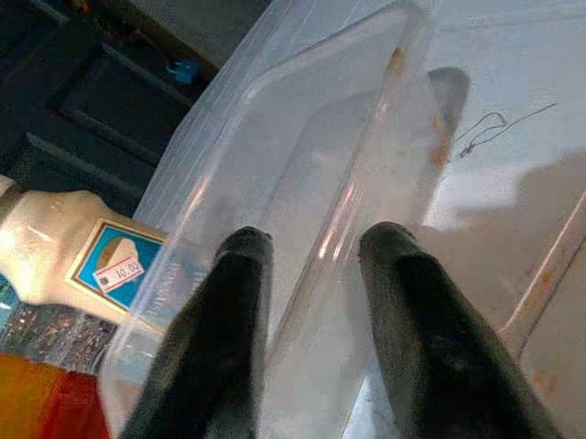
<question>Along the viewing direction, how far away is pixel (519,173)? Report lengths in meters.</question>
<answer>0.104 meters.</answer>
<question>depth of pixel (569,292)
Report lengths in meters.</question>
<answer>0.081 meters.</answer>
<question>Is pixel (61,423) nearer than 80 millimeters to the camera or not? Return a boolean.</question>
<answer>False</answer>
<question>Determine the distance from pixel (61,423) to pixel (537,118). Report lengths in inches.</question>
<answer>8.8 inches.</answer>
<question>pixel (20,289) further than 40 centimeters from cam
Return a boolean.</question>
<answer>False</answer>
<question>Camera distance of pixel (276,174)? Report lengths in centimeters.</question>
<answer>21.8 centimeters.</answer>
